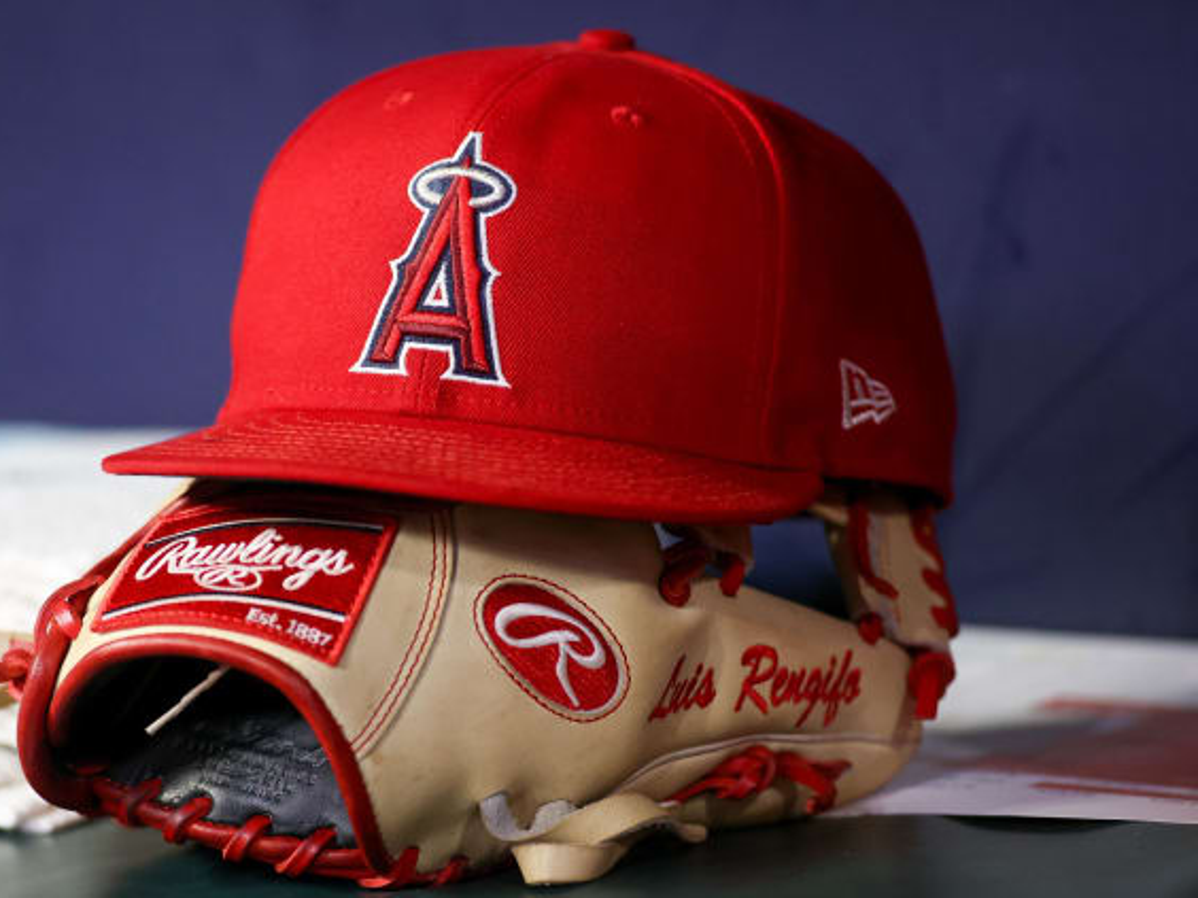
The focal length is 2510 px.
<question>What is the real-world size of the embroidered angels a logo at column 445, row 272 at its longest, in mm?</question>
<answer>I'd put the embroidered angels a logo at column 445, row 272 at 66 millimeters.</answer>
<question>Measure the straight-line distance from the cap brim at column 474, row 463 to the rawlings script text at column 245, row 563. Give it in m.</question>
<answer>My estimate is 0.061 meters.</answer>
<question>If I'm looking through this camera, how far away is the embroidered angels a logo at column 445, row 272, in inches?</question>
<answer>Maybe 25.8 inches.</answer>
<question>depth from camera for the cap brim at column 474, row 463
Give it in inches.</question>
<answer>That's 24.3 inches.</answer>
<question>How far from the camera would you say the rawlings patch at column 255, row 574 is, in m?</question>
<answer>Somewhere near 0.608 meters.</answer>
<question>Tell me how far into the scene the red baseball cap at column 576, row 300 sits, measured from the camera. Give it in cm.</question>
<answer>65.5 centimeters.</answer>
